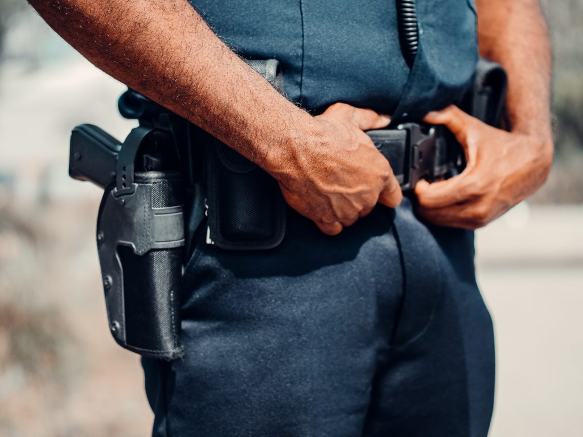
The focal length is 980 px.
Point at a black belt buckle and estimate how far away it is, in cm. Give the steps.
Pixel: (429, 153)
Endpoints: (412, 189), (441, 126)
Size in the image = sqrt((441 - 412)^2 + (189 - 126)^2) = 69 px
True size ≈ 6.5 cm
Depth = focal length * true size / size in the image = 980 * 6.5 / 69 = 92.3 cm
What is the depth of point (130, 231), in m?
0.830
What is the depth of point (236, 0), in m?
0.809
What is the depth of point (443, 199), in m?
0.890
